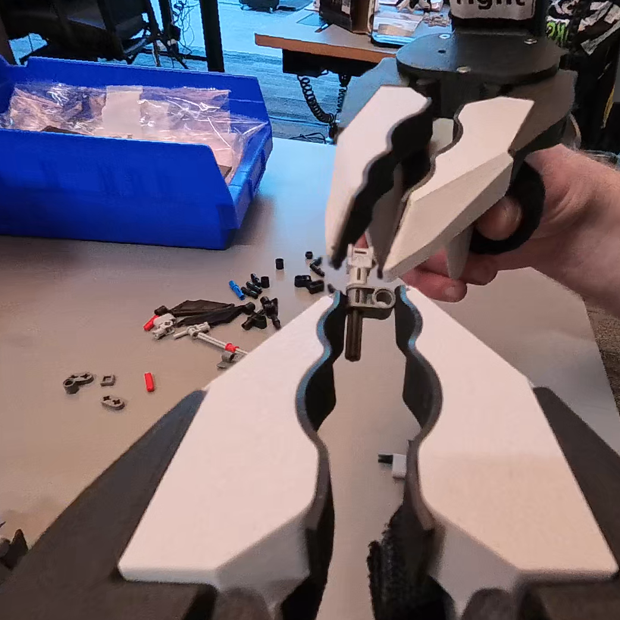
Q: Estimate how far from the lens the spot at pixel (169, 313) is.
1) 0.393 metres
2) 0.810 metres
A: 1
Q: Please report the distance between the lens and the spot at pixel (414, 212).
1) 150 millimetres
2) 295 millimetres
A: 1
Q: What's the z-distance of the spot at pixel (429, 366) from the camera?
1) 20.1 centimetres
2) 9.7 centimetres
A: 2
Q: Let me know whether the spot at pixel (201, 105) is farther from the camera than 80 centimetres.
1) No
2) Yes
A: 1
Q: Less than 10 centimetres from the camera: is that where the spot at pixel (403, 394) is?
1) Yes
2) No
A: 2
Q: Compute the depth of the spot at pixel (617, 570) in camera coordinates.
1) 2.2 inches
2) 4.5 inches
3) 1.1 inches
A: 1
